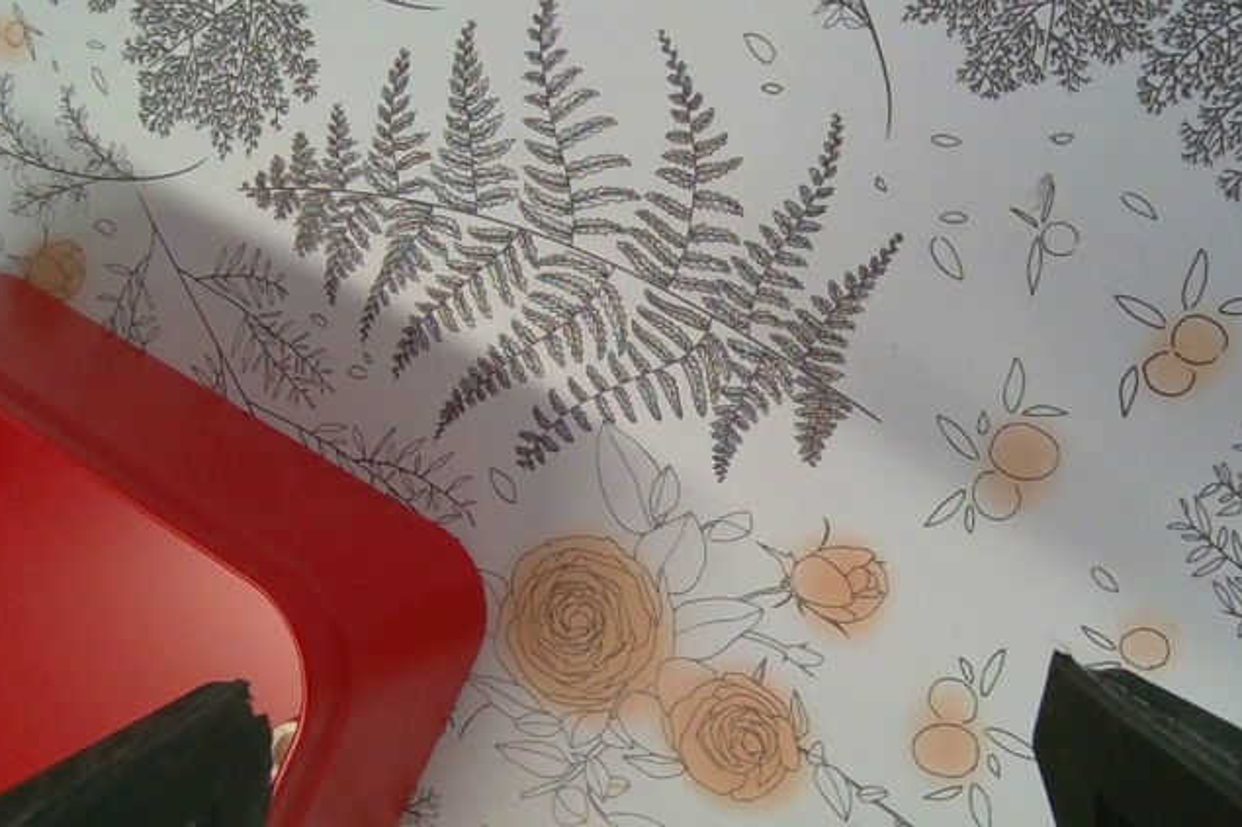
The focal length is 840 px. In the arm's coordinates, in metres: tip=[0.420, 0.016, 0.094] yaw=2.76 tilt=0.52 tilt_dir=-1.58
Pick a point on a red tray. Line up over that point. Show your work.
Red tray: pixel (98, 548)
Spot straight below the gripper: (759, 603)
Gap right in the image ~ -0.174 m
Gap up in the image ~ 0.009 m
Image right, in the arm's axes = (cos(yaw), sin(yaw)) = (cos(2.76), sin(2.76)) = (-0.928, 0.372)
Image up, in the arm's axes = (-sin(yaw), cos(yaw)) = (-0.372, -0.928)
Move = gap right * image right + gap up * image up = -0.174 * (-0.928, 0.372) + 0.009 * (-0.372, -0.928) = (0.158, -0.073) m
Goal = tip + move = (0.420, 0.016) + (0.158, -0.073) = (0.578, -0.057) m
Length of the move = sqrt(0.158**2 + (-0.073)**2) = 0.174 m
Lined up before moving (within 0.02 m)? 0.174 >= 0.02, so no
